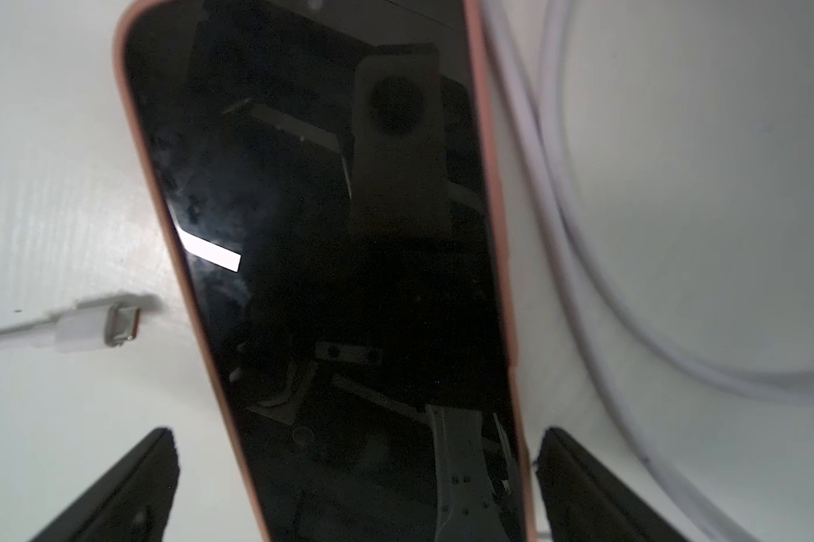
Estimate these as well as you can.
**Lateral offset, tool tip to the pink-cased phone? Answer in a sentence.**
Centering the tool tip on the pink-cased phone calls for a sideways translation of 0.7 centimeters left.

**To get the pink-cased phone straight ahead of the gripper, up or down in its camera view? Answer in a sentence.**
In the wrist camera frame, the gripper points at the pink-cased phone by going up.

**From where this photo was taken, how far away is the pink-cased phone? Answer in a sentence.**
The image puts the pink-cased phone at a depth of 8.8 centimeters.

